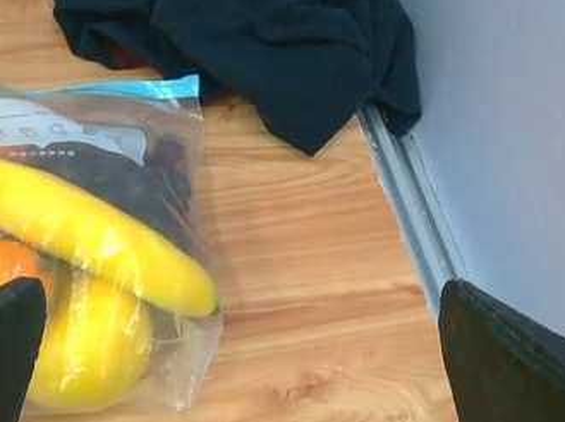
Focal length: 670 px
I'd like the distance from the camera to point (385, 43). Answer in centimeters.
approx. 54.4 centimeters

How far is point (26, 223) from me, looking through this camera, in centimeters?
approx. 32.5 centimeters

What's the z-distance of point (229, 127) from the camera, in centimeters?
approx. 51.9 centimeters

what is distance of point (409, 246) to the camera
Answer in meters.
approx. 0.502 meters

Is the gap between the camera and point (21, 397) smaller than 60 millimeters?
nope

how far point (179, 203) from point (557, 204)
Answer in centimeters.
approx. 24.5 centimeters

